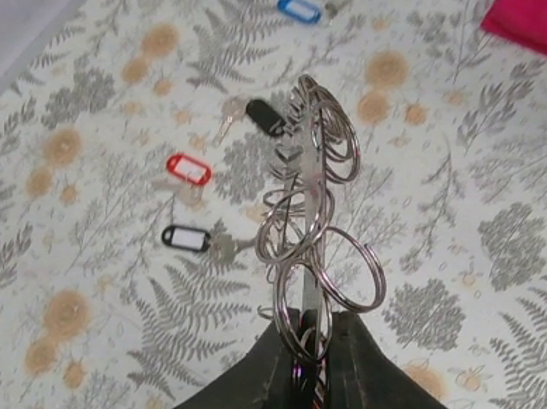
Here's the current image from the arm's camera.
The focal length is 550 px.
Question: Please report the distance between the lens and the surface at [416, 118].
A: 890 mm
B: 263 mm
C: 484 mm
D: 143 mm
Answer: C

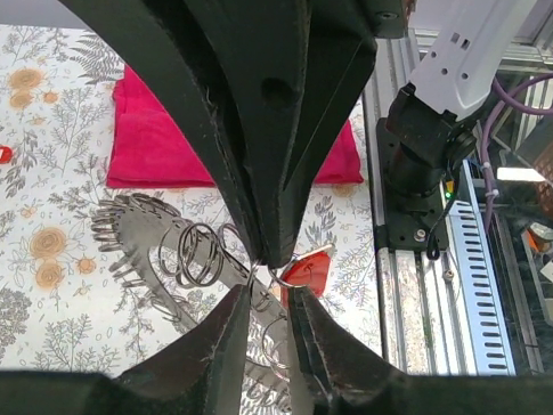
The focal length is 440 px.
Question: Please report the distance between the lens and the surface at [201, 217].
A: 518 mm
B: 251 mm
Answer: A

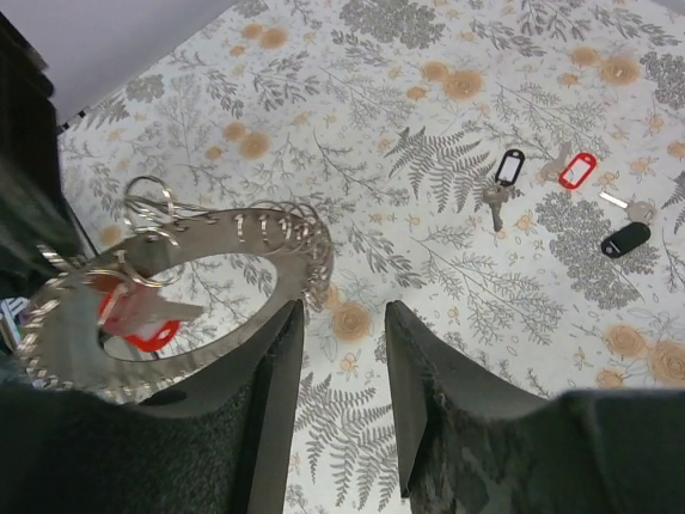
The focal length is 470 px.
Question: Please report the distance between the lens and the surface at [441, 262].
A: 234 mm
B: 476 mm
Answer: B

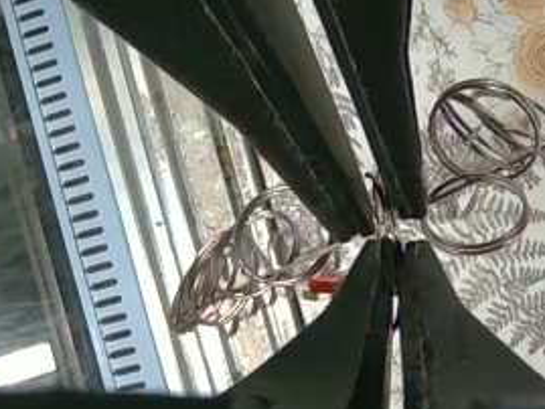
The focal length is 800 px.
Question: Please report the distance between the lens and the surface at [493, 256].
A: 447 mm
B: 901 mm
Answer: A

